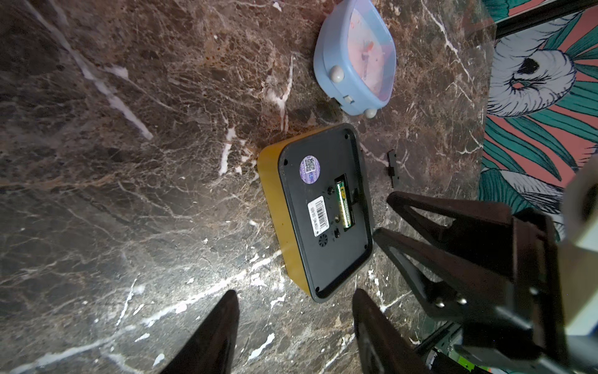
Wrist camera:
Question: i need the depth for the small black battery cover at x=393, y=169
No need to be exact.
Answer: Around 13in.

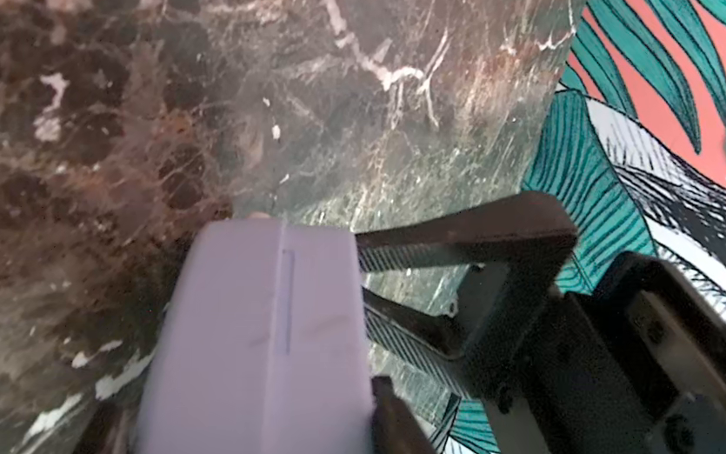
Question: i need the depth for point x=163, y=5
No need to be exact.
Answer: Around 4in.

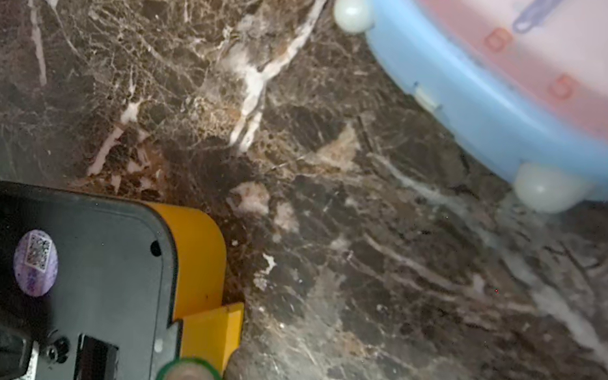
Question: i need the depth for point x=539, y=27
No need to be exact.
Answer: Around 4in.

